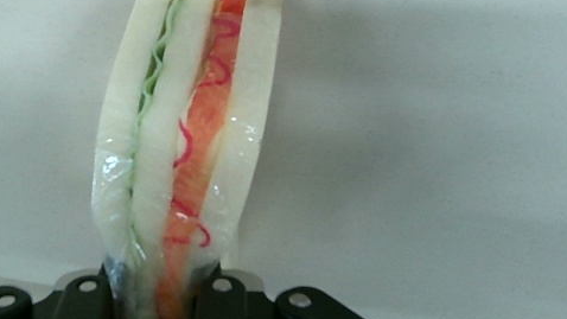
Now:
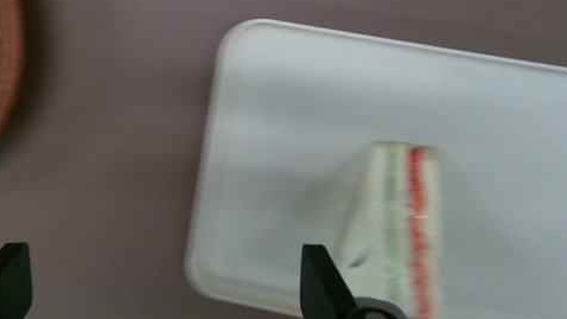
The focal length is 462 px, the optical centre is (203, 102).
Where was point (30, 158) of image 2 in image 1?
out of view
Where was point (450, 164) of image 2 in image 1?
[350, 23]
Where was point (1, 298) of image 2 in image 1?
on the gripper
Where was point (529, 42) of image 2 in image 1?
out of view
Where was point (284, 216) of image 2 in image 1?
[28, 152]
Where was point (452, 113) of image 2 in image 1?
out of view
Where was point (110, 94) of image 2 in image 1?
out of view
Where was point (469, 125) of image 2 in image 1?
out of view
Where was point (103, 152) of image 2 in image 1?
out of view
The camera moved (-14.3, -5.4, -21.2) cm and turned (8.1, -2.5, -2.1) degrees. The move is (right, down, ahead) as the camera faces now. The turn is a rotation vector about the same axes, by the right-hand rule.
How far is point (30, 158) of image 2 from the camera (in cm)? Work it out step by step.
Match in image 1: out of view, so can't triangulate
Estimated depth: about 44.1 cm
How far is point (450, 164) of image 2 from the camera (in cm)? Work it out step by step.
Match in image 1: (350, 23)
Lens distortion: small
With the camera's turn undone = (350, 23) rotated by (-8.1, 2.5, 2.1) degrees = (372, 94)
Shift in x = 372 - 450 = -78 px
Pixels from centre = 372 - 203 = 169 px
Depth = (focal length * move right - pixels from centre * move ahead) / shift = (462 * (-14.3) - 169 * (-21.2)) / (-78) = (-6606.6 - (-3582.8)) / (-78) = -3023.8 / (-78) = 38.8 cm
